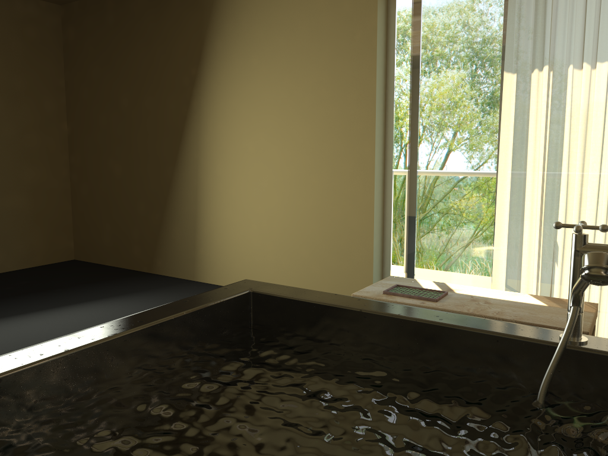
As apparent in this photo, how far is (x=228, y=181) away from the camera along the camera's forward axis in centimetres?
442

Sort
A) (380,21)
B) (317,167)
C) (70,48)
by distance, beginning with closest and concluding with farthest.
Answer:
(380,21), (317,167), (70,48)

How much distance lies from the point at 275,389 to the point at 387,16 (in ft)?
10.5

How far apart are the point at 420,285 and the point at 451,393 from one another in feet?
6.18

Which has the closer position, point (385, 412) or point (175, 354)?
point (385, 412)

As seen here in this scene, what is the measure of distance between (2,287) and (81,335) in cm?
402

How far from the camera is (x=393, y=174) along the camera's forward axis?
3794 millimetres

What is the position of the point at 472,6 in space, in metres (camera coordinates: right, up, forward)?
(1.08, 1.37, 3.38)

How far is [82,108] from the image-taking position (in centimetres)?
539

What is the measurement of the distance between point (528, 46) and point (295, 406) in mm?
2752

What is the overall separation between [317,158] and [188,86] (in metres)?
1.45

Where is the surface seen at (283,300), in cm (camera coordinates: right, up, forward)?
(-6, -22, 146)

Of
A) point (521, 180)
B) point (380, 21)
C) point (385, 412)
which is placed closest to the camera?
point (385, 412)

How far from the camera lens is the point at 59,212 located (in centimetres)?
556

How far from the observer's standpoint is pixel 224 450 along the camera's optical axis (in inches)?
35.2

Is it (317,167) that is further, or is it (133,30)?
(133,30)

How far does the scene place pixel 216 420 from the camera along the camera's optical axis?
1.00 meters

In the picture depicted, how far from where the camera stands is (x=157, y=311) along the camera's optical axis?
1.31 metres

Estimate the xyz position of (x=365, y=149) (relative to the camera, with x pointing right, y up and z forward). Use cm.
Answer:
(43, 49, 371)

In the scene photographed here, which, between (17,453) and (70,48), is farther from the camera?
(70,48)

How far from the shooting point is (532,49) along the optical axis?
3022mm

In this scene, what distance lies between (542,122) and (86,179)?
4375 millimetres

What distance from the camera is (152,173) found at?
16.2 ft
